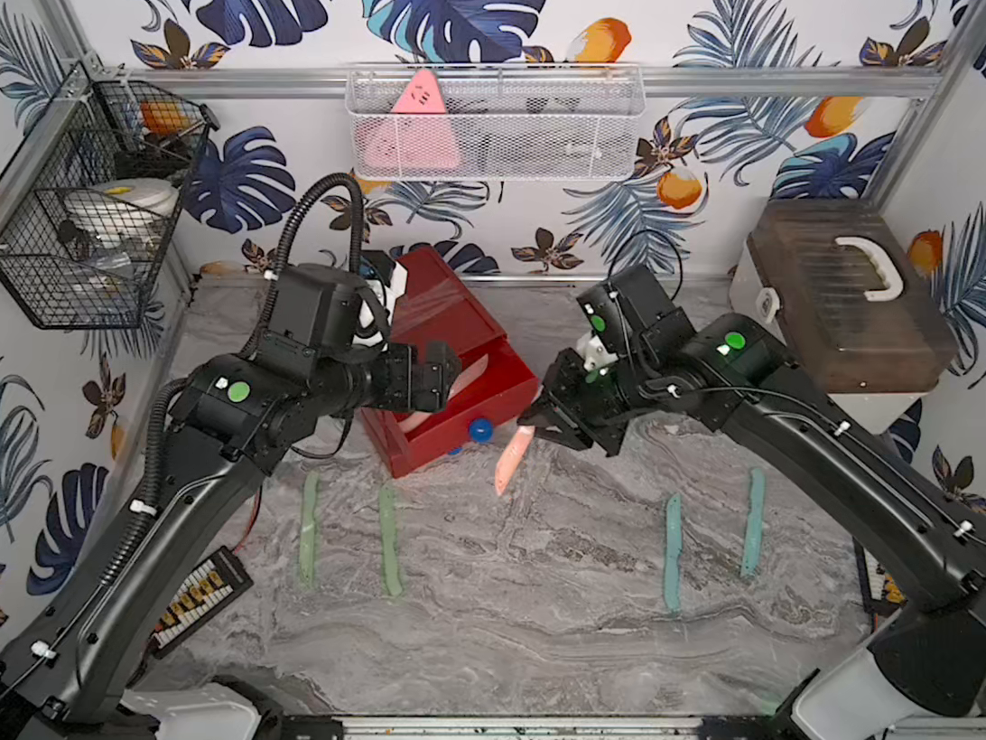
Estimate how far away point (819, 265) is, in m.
1.05
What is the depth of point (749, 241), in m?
1.11
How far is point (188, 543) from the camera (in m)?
0.44
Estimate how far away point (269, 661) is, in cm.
83.3
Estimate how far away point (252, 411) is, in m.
0.46
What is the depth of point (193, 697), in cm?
59.4
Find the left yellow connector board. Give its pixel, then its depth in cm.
(237, 579), 87.6 cm
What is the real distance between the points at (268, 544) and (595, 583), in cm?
44.6
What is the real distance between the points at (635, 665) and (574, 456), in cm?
29.6
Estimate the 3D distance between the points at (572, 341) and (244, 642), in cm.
67.6
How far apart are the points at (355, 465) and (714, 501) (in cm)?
52.4
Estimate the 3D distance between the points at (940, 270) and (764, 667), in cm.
61.6
